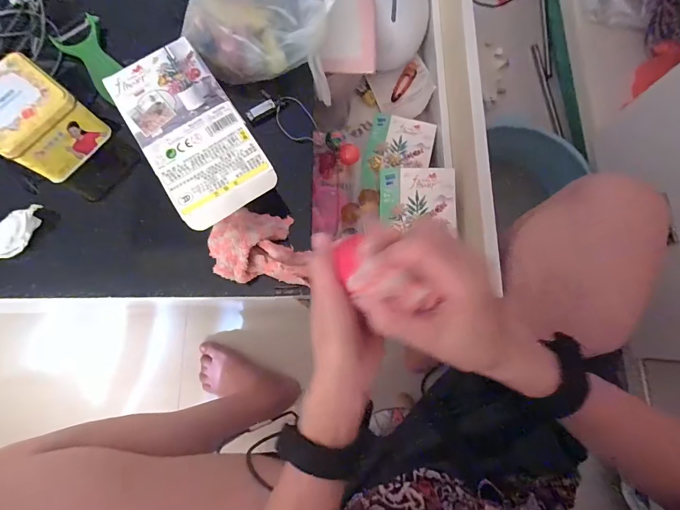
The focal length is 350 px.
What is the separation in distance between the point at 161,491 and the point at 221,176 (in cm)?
34.7

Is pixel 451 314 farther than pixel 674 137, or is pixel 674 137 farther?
pixel 674 137

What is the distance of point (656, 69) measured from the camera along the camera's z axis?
621 mm

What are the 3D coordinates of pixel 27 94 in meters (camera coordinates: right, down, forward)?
(-0.315, -0.162, 0.350)

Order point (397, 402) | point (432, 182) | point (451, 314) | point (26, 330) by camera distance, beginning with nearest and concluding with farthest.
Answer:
point (451, 314) → point (432, 182) → point (397, 402) → point (26, 330)

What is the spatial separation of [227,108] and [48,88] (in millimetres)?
183

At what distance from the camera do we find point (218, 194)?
336mm

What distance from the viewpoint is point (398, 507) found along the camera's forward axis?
34.0 centimetres

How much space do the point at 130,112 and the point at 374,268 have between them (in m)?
0.313

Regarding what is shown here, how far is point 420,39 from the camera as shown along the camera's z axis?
568mm

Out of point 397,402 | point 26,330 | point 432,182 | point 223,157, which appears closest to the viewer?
point 223,157

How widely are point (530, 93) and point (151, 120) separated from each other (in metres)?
0.803

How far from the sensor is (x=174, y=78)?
1.189 feet

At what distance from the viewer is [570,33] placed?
694 mm

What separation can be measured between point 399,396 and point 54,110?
55.8cm

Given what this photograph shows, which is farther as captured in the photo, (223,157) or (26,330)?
(26,330)

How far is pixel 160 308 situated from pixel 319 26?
1.929 ft

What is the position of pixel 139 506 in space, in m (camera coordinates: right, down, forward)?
(-0.208, 0.261, 0.359)

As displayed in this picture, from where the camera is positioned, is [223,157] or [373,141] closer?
[223,157]

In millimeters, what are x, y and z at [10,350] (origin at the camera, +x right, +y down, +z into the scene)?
(-737, 214, 774)

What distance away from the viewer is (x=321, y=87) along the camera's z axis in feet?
1.448

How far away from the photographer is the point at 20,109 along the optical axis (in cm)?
34.6

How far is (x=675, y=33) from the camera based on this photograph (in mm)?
586
